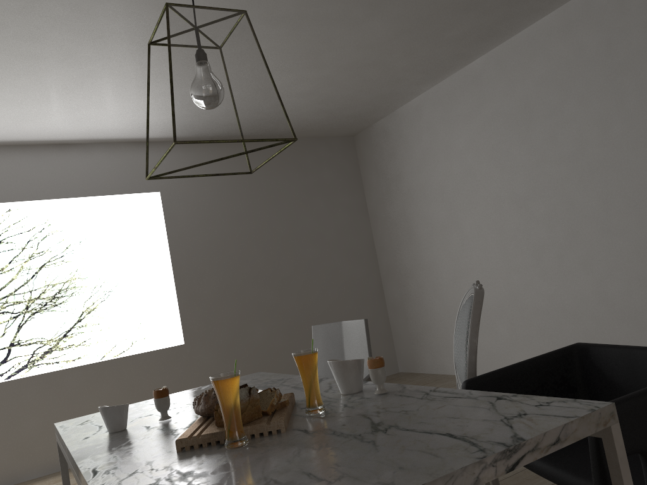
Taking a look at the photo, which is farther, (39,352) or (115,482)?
(39,352)

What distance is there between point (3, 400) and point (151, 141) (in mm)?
2219

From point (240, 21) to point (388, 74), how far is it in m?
2.88

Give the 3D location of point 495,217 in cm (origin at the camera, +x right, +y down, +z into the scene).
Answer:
(128, -19, 417)

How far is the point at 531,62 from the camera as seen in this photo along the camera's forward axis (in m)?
3.74

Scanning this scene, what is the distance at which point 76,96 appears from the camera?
351cm

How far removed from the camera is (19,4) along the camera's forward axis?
8.09ft

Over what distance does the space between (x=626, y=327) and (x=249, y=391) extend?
2.83 meters

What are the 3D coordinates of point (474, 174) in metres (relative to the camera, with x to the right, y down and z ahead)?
(1.16, -0.52, 4.30)

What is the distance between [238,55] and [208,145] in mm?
3614

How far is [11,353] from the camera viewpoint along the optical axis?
4.26 metres

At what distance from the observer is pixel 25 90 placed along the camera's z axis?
10.8 feet

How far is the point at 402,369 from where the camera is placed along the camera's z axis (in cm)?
539

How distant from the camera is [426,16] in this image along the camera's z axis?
3300mm

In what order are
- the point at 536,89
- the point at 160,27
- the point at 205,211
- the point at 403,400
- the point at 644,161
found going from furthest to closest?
1. the point at 205,211
2. the point at 536,89
3. the point at 644,161
4. the point at 160,27
5. the point at 403,400

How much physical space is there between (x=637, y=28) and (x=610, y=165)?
77 cm

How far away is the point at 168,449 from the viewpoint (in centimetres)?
137

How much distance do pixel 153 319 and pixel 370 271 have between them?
6.76ft

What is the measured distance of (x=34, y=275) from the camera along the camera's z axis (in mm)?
4427

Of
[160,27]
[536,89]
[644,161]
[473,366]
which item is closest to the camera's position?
[473,366]

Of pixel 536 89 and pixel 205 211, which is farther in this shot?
pixel 205 211

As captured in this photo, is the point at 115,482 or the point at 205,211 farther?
the point at 205,211

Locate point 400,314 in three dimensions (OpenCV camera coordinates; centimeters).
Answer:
(73, 68, 532)
